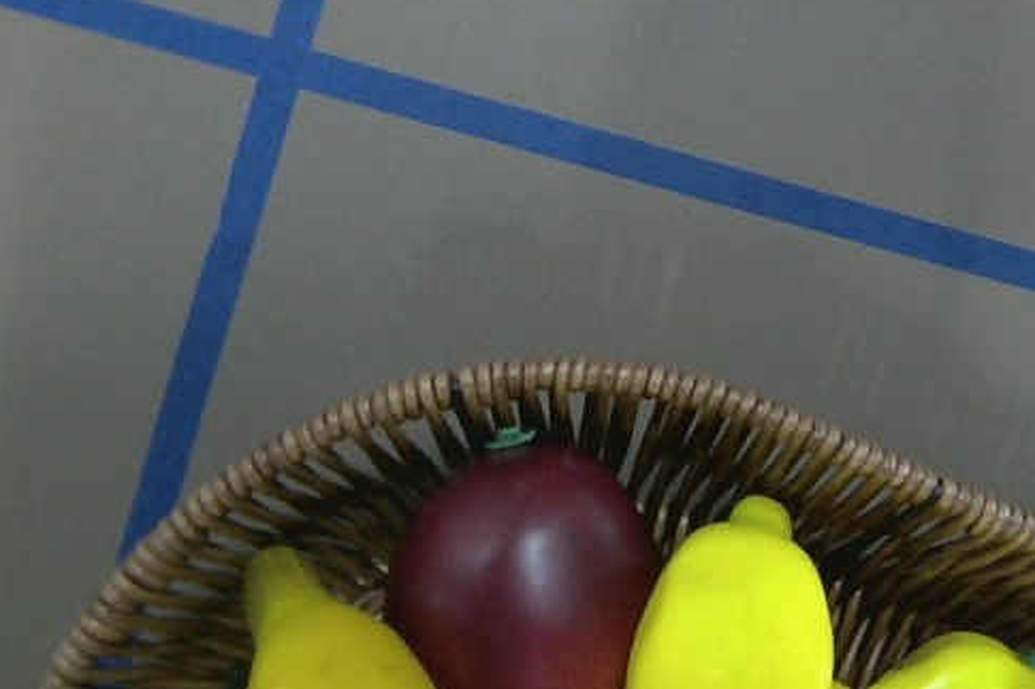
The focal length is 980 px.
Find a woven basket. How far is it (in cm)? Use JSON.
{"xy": [918, 553], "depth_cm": 22.2}
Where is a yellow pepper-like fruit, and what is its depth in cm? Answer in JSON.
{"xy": [728, 664], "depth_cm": 15.3}
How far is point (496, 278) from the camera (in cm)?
24.5
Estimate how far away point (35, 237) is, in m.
0.237
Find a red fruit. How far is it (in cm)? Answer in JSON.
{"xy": [526, 572], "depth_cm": 18.8}
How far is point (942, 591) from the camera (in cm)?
23.2
